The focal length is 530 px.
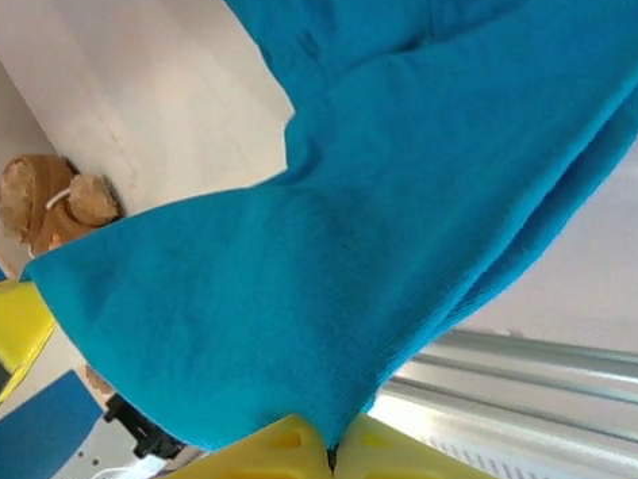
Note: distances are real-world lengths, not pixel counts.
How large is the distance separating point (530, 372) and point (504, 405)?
44 mm

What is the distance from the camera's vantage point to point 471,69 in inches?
8.16

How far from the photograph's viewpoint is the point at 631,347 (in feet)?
0.826

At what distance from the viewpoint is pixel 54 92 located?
592 millimetres

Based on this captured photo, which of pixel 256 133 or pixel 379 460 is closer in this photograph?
pixel 379 460

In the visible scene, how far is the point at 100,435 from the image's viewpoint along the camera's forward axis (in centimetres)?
48.1

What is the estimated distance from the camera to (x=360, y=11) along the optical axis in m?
0.240

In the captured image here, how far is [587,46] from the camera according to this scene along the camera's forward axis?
7.02 inches

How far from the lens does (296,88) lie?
0.291 meters

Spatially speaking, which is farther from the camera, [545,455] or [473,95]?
[545,455]

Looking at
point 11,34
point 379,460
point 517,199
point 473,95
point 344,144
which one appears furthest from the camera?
point 11,34

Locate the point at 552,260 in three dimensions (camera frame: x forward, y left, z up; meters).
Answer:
(0.257, -0.114, -0.010)

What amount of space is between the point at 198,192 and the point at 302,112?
21.9cm

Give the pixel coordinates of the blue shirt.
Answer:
(437, 169)

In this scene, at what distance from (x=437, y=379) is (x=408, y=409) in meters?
0.061

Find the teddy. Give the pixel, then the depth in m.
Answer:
[52,196], 0.635 m

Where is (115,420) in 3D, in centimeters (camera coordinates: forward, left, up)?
(48.7, 18.8, -16.7)

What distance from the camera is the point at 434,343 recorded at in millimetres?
356

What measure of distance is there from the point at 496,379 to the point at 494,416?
0.037 meters
